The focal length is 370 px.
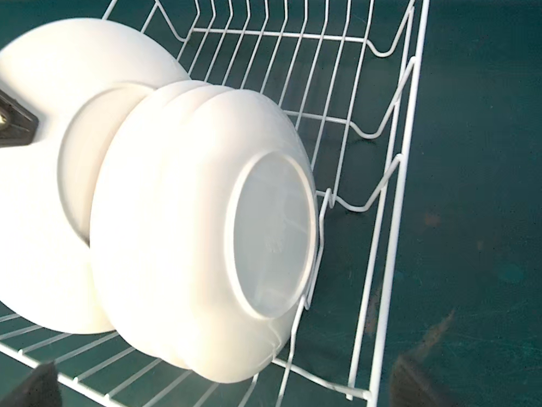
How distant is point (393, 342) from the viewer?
0.335 meters

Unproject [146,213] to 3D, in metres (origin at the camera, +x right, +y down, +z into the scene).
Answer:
(-0.071, 0.005, 0.200)

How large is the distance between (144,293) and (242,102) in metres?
0.129

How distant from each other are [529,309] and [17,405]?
36.8 centimetres

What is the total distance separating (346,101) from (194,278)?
291 mm

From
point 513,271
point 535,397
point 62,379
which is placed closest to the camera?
point 62,379

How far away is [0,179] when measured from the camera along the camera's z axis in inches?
7.29

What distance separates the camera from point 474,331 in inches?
13.13

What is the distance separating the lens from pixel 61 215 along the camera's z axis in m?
0.197

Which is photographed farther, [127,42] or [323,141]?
[323,141]

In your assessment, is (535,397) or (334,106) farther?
(334,106)

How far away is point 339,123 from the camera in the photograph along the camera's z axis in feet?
1.362

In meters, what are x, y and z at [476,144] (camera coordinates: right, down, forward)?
(0.198, -0.056, 0.394)

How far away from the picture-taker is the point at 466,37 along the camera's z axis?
0.443 m

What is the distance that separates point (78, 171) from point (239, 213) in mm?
101

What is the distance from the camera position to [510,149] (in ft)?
1.274

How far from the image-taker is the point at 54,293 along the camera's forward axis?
204 mm

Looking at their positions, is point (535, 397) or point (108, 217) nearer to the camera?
point (108, 217)

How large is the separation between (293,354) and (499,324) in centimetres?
16.5

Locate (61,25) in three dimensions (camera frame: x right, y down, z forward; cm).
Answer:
(-13.1, -10.4, 20.6)

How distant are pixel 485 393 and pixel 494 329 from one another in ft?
0.150

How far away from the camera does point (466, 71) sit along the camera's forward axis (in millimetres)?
426

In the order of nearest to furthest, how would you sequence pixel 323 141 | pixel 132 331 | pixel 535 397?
1. pixel 132 331
2. pixel 535 397
3. pixel 323 141
